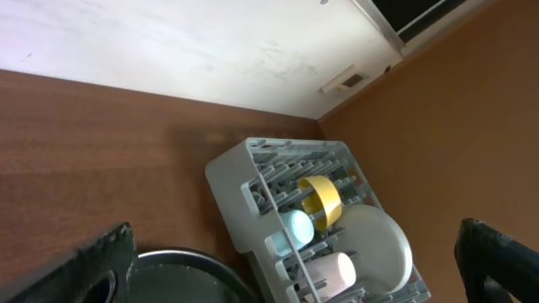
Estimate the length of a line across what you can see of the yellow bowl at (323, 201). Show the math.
Real size ≈ 10.3 cm
Opposite edges: (307, 177), (333, 221)
Size in the image = √((333 - 307)² + (221 - 177)²) = 51 px
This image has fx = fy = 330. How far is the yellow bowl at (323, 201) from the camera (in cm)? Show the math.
Distance from the camera = focal length · real size / size in the image = 330 · 10.3 / 51 = 66.6 cm
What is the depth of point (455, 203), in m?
0.94
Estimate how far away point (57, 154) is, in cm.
40.8
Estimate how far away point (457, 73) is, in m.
0.99
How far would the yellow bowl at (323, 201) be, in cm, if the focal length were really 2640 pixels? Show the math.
Distance from the camera = focal length · real size / size in the image = 2640 · 10.3 / 51 = 533.2 cm
